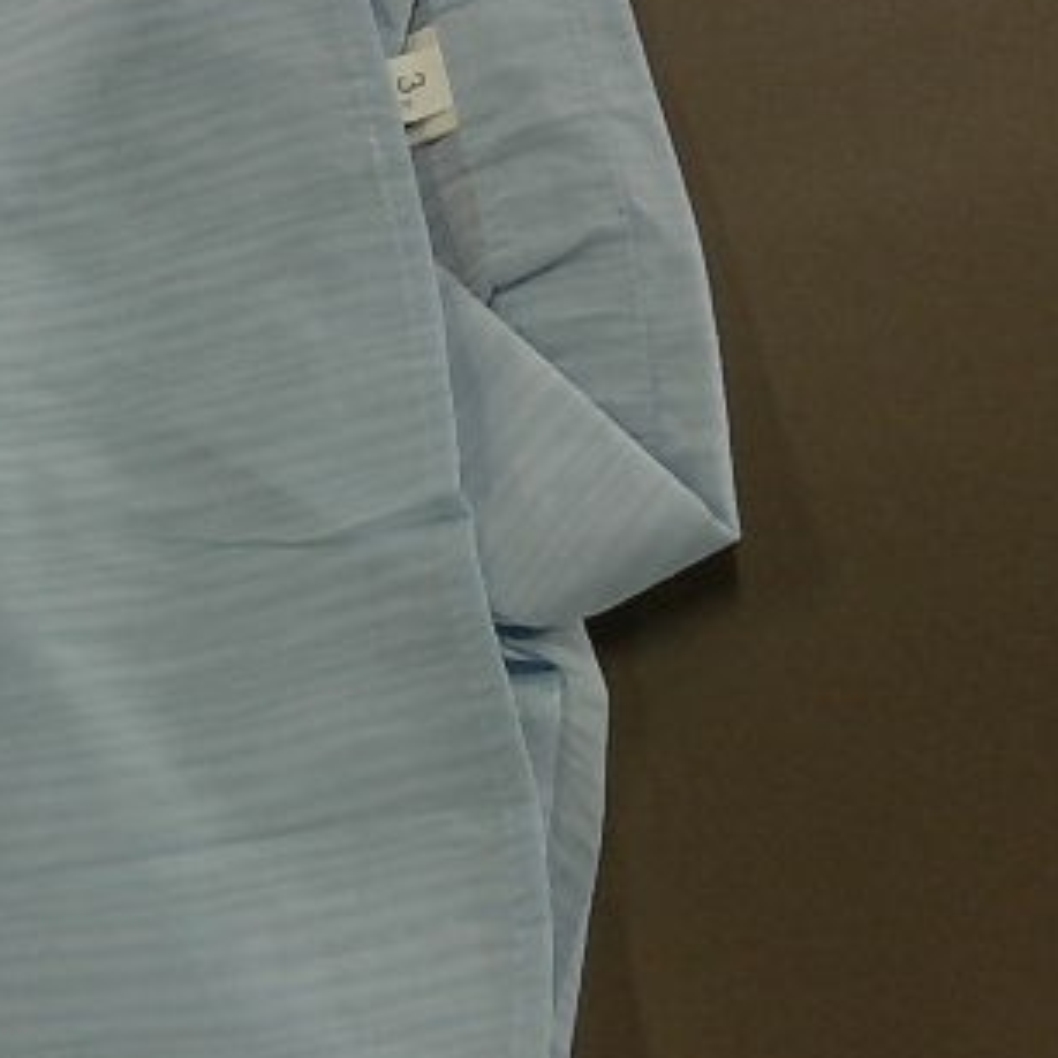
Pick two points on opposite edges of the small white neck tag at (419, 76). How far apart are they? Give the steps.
Actual size ~ 2.3 cm
Edge pixels: (410, 35), (434, 136)
Apparent size = sqrt((434 - 410)**2 + (136 - 35)**2) = 104 px
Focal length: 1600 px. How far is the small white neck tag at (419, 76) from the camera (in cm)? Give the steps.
Distance from the camera = focal length * actual size / apparent size = 1600 * 2.3 / 104 = 35.4 cm
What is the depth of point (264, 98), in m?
0.35
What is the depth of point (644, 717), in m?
0.30
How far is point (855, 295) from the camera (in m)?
0.31
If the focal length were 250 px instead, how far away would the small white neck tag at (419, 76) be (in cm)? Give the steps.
Distance from the camera = focal length * actual size / apparent size = 250 * 2.3 / 104 = 5.5 cm
